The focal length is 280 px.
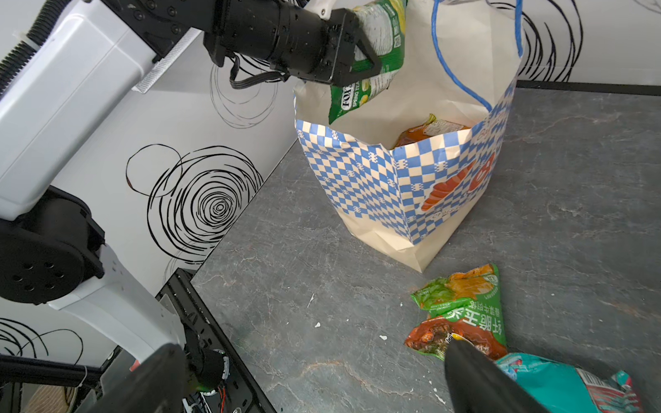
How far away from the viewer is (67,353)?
2.003 feet

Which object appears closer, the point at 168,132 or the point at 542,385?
the point at 542,385

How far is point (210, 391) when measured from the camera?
0.49 m

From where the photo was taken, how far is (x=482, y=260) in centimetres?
43.5

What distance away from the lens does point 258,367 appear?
0.50 m

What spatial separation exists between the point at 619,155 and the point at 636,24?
0.625 feet

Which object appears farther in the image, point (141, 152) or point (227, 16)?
point (141, 152)

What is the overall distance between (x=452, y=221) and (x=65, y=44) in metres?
0.44

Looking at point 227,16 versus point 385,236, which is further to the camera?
point 385,236

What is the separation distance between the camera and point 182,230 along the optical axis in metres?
0.71

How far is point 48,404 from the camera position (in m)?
0.65

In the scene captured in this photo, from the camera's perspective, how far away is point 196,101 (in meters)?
0.64

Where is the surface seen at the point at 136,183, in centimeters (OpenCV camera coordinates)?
(-44.1, -5.0, 60.3)

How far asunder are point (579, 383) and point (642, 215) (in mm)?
234

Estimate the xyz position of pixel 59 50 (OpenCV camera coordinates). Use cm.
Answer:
(-19.2, -10.4, 18.2)

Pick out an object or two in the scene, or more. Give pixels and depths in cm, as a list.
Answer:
- green-and-orange packet [459, 314]: 35.1 cm
- green snack packet [383, 21]: 31.2 cm
- teal packet [584, 397]: 29.1 cm

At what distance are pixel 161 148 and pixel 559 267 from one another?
758 mm

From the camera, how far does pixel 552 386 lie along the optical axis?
0.30 m
